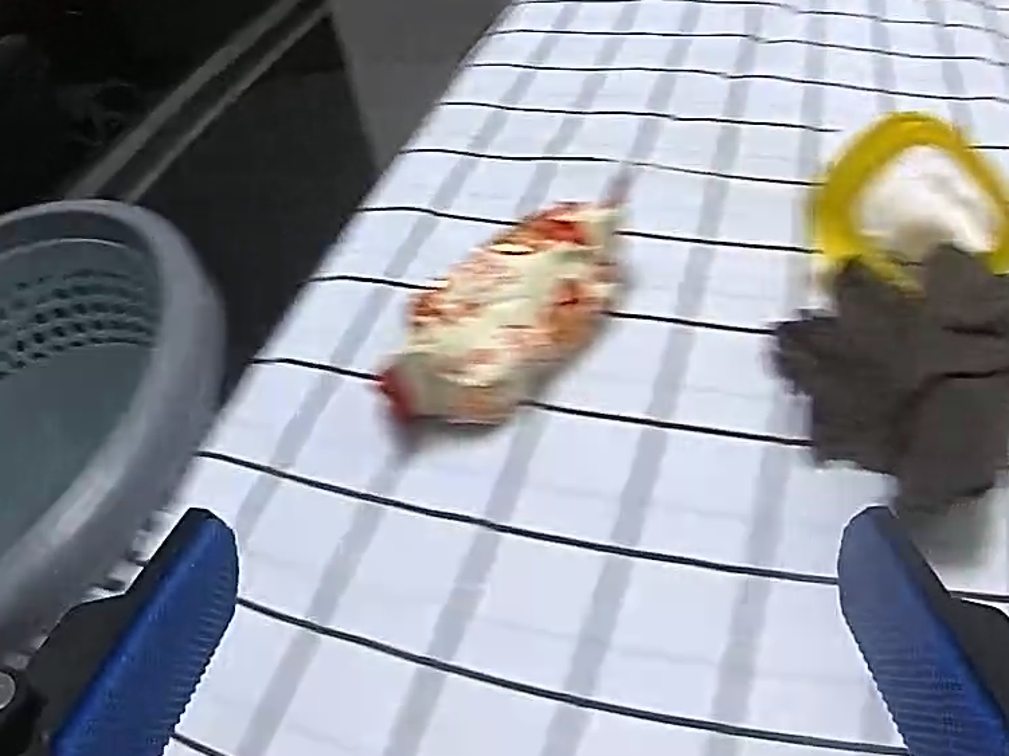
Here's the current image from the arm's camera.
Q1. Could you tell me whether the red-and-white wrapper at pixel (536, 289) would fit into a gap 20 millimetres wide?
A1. nope

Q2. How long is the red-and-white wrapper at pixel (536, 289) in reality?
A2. It comes to about 107 millimetres.

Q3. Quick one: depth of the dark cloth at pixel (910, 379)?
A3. Roughly 209 millimetres from the viewpoint.

